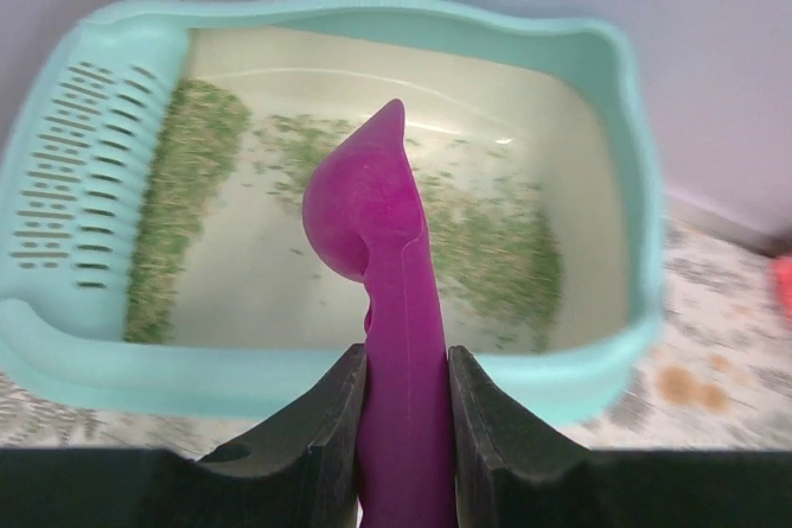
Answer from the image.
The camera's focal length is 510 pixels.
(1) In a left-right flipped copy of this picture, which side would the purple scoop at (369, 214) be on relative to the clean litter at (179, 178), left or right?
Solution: left
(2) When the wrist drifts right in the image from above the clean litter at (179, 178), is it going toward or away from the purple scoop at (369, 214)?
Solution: toward
